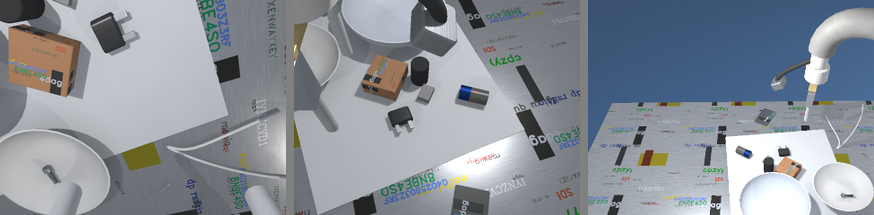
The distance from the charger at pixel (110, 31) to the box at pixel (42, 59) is 0.079 m.
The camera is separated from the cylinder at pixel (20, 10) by 0.179 m.
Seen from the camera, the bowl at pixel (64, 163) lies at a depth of 0.319 m.
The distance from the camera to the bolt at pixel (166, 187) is 0.346 m.
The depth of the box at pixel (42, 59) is 0.217 m.
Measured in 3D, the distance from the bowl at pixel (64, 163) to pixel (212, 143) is 0.229 m.
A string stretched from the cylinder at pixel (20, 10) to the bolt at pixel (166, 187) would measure 0.312 m.
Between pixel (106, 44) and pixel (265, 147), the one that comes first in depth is pixel (106, 44).
